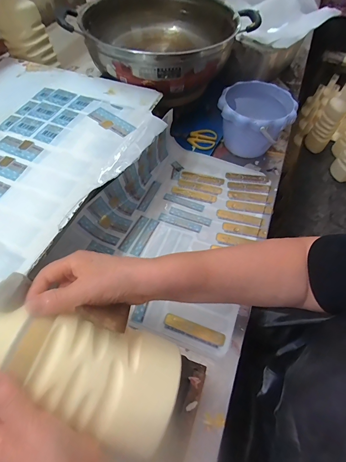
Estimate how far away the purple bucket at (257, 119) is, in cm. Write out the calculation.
Edge pixels: (217, 106), (298, 106)
Real size ~ 17.7 cm
Size in pixels = 298 - 217 = 81 px
Focal length ~ 270 px
Distance = focal length * real size / size in pixels = 270 * 17.7 / 81 = 59.0 cm
